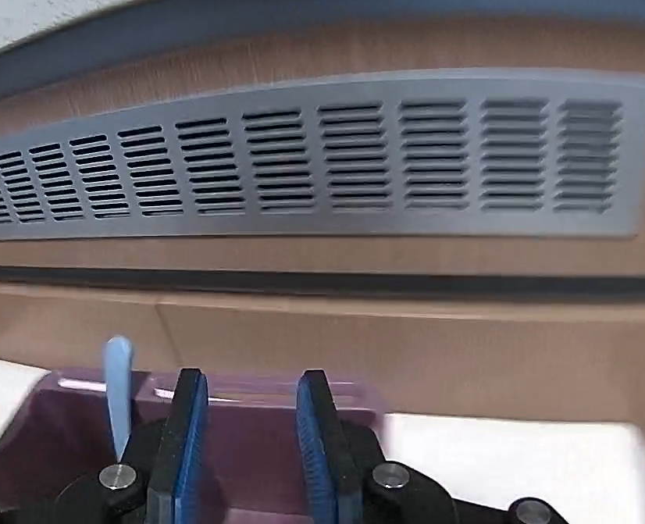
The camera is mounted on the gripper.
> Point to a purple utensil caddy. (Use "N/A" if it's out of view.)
(63, 433)
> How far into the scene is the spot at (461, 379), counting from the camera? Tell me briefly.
Close to 0.295m.
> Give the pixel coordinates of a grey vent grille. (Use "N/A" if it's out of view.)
(276, 166)
